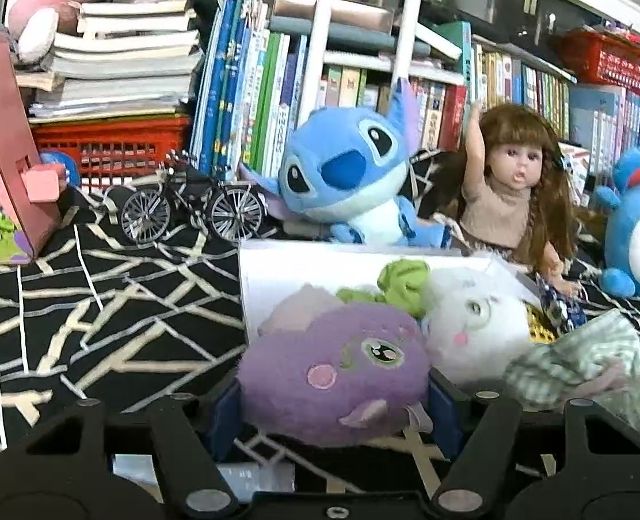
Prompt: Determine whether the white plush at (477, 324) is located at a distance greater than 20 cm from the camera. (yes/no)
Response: yes

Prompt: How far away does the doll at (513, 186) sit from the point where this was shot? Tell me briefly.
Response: Roughly 49.1 cm.

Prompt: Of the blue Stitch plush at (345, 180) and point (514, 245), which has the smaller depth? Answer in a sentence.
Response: Pretty sure it's the blue Stitch plush at (345, 180).

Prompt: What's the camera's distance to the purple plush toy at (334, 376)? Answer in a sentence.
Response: It's about 12.8 cm away.

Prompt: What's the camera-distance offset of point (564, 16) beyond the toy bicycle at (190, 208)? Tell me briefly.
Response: Approximately 20.6 cm.

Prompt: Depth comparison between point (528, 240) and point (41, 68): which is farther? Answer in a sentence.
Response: Point (528, 240) is the more distant one.

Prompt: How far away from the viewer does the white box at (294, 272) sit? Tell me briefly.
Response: About 43.4 cm.

